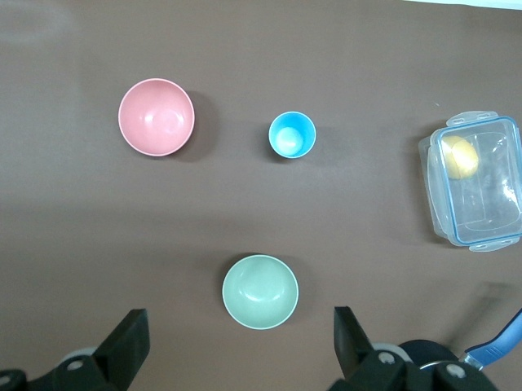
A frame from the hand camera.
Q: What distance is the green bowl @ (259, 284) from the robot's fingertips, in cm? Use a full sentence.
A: The green bowl @ (259, 284) sits 44.6 cm from the gripper's fingertips.
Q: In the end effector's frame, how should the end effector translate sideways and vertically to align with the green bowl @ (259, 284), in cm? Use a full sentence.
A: The in-plane displacement from the gripper axis to the green bowl @ (259, 284) amounts to 0.9 cm to the right and 15.6 cm down.
